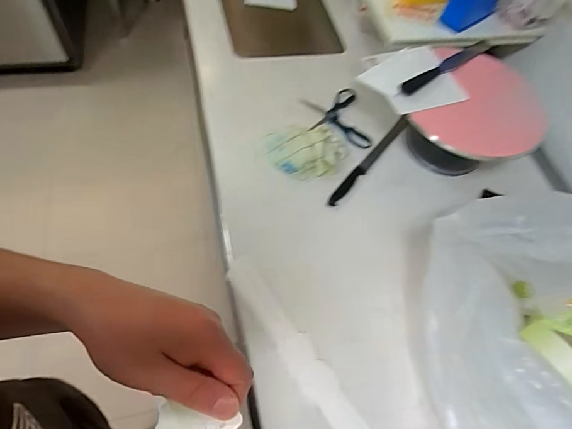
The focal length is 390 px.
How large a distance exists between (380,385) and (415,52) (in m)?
0.646

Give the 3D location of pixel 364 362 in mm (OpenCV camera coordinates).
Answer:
(134, 253, 654)

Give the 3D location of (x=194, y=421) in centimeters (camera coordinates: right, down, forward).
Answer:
(-6.3, 14.3, 26.5)

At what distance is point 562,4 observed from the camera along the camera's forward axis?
2.696 feet

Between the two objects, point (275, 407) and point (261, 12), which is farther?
point (261, 12)

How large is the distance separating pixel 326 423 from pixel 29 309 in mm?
449

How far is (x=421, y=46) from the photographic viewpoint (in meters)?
0.825

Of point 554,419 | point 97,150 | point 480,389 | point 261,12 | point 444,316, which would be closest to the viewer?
point 554,419

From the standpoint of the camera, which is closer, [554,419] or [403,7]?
[554,419]

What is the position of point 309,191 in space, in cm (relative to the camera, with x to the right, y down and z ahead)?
(4.8, -4.5, 77.3)

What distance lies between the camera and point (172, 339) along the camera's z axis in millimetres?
258

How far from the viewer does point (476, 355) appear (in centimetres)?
57.6

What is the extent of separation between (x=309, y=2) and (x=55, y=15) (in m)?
1.740

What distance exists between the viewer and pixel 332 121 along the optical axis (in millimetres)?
860

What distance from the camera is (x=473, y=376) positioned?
1.875ft

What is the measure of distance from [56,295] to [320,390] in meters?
0.430

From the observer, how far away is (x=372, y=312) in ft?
2.198

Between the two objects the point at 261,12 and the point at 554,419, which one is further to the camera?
the point at 261,12

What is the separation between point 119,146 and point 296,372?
1.792 metres

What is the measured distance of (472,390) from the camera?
1.867 ft

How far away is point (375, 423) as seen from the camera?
60.4 cm

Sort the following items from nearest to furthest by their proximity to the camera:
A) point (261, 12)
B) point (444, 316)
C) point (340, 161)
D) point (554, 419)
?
1. point (554, 419)
2. point (444, 316)
3. point (340, 161)
4. point (261, 12)

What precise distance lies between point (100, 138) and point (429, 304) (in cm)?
190.6
